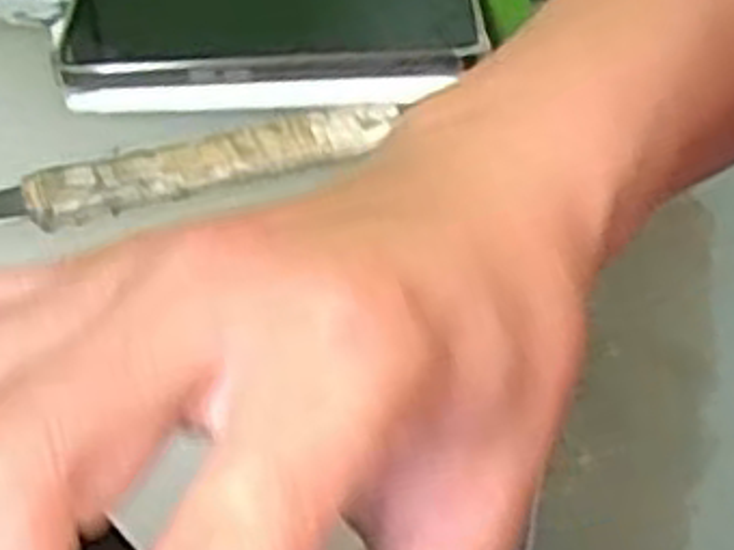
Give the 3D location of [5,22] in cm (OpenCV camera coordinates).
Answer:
(-15.2, -10.6, 52.8)

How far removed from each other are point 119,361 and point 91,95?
30.5cm

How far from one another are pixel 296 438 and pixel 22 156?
303 millimetres

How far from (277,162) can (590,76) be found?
0.577 feet

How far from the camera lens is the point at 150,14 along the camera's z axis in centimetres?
53.9

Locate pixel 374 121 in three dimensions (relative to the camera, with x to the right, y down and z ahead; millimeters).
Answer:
(3, -55, 456)

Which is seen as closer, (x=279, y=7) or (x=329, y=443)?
(x=329, y=443)

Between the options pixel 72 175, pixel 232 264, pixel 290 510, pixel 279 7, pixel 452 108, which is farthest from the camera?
pixel 279 7

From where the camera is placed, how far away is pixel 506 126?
0.28 meters

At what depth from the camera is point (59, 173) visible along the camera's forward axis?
44.1 centimetres

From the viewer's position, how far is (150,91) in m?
0.48

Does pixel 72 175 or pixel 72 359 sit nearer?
pixel 72 359

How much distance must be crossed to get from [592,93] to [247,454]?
0.14 meters

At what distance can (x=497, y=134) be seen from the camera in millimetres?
274

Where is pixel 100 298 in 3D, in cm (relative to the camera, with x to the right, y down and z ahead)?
(-4.5, 0.4, 21.3)

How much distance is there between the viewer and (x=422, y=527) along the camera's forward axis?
9.00 inches

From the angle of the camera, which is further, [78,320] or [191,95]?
[191,95]

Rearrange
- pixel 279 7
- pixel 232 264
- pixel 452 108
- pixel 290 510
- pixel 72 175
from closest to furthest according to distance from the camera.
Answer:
pixel 290 510 → pixel 232 264 → pixel 452 108 → pixel 72 175 → pixel 279 7

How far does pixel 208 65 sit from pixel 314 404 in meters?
0.31

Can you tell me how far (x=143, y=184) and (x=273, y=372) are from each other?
257mm

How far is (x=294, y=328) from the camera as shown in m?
0.20

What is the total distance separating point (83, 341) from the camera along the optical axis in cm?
20.0

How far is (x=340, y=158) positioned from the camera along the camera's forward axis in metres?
0.45
